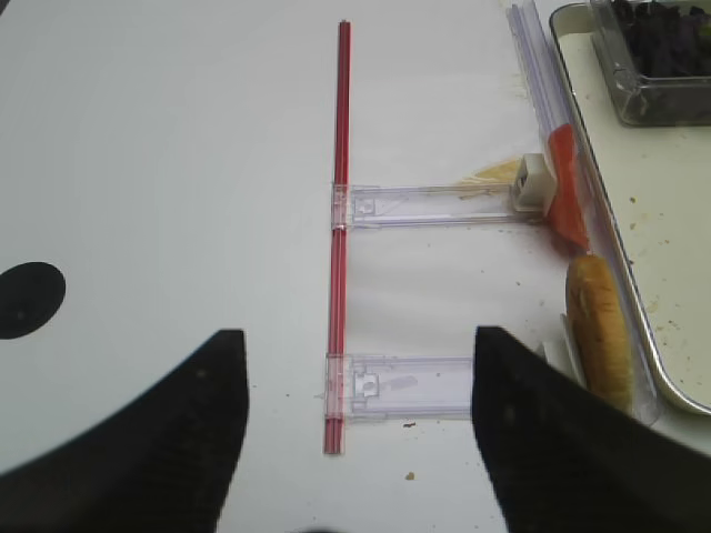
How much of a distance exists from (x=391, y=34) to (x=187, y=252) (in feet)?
0.93

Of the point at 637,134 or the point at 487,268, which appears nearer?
the point at 487,268

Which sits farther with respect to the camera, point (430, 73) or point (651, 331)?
point (430, 73)

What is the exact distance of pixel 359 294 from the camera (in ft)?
1.20

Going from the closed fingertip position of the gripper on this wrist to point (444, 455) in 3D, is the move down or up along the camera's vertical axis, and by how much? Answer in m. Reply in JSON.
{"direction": "down", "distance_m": 0.093}

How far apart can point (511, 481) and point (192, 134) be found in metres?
0.42

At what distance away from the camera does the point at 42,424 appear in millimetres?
333

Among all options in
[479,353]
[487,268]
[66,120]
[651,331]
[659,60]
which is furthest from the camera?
[66,120]

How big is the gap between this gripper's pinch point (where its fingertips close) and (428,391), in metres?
0.22

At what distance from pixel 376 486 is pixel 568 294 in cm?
15.0

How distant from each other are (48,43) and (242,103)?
0.23 meters

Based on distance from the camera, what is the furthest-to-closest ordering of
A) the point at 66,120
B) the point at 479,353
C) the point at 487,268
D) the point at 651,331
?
the point at 66,120 > the point at 487,268 > the point at 651,331 > the point at 479,353

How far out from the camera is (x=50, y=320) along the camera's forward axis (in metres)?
0.37

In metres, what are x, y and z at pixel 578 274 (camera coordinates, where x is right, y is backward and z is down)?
(0.112, -0.276, 0.017)

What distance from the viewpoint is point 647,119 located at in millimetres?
425

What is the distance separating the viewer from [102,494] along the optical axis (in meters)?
0.06

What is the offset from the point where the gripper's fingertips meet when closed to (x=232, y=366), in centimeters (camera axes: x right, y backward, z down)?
(-2.5, 1.4, -0.3)

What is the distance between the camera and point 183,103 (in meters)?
0.48

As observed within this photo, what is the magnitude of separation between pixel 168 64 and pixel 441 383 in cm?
38.5

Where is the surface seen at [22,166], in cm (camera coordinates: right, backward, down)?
(-27.5, -45.2, -6.2)

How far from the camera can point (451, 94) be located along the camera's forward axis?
46.7 centimetres

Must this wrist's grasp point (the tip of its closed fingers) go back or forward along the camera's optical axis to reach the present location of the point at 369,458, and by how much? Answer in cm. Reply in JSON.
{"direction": "forward", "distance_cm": 18.9}

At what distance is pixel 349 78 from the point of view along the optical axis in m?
0.49

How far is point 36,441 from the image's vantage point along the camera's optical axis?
32.7 centimetres

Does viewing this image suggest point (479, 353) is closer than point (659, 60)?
Yes

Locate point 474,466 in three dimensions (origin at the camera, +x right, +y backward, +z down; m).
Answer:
(0.066, -0.304, 0.125)

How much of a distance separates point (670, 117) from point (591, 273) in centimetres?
22.8
